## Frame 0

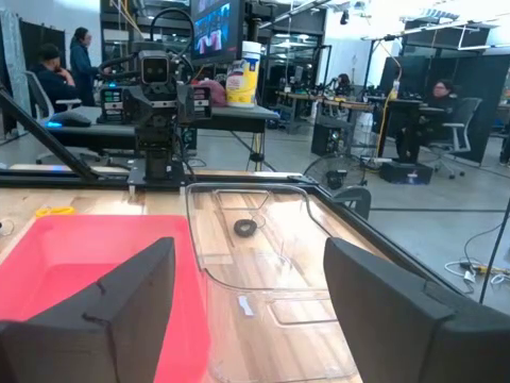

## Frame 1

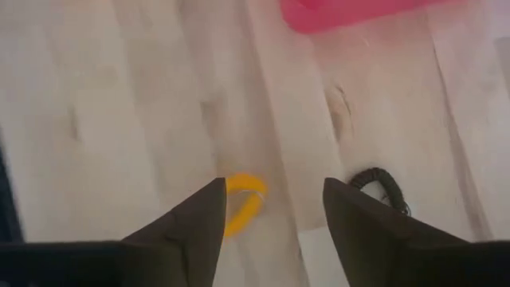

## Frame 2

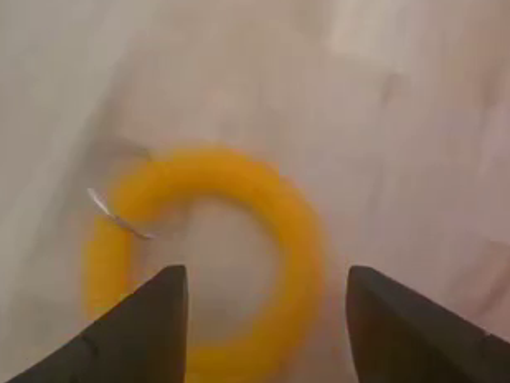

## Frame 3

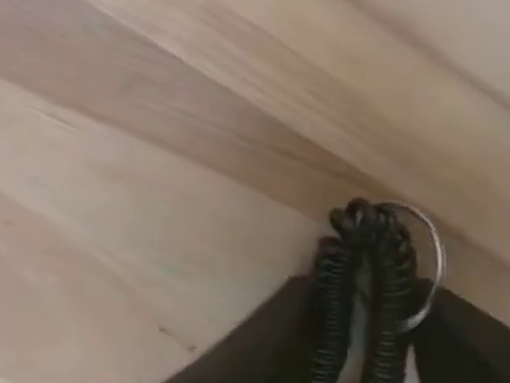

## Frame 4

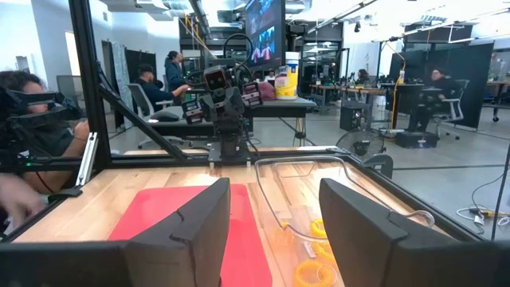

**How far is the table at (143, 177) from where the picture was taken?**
0.66 m

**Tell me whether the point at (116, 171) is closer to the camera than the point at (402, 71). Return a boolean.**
True

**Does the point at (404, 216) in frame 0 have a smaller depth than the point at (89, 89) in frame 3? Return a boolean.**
False

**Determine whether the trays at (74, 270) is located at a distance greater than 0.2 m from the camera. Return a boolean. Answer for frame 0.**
True

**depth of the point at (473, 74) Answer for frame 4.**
3.90 m

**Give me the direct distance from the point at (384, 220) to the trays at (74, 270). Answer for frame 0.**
2.98 m

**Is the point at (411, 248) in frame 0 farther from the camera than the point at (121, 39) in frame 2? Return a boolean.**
True

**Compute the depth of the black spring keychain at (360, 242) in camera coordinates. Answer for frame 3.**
0.10 m

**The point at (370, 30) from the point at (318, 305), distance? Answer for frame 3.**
0.06 m

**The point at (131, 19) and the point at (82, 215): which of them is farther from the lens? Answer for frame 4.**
The point at (131, 19)

